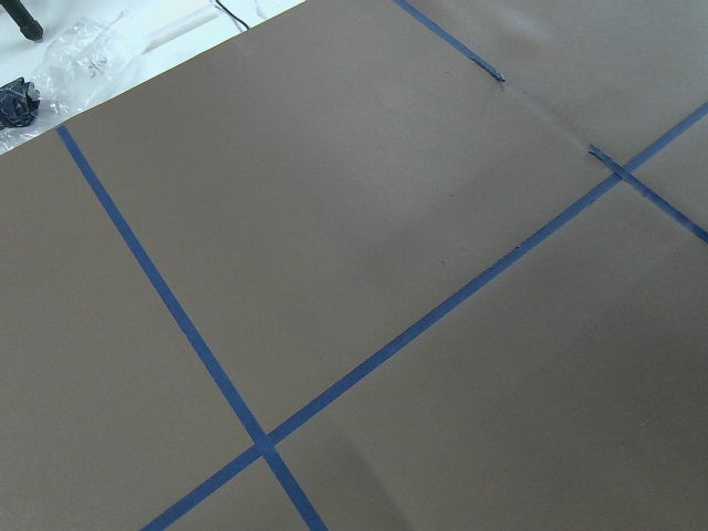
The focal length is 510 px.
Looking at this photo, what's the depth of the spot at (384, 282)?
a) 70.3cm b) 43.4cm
b)
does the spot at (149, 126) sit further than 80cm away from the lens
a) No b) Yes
a)
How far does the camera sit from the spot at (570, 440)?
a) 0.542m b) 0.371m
b)
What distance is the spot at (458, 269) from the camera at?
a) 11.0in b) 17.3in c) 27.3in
b)
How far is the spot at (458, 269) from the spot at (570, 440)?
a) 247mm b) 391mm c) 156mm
c)
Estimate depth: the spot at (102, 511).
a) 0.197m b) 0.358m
b)
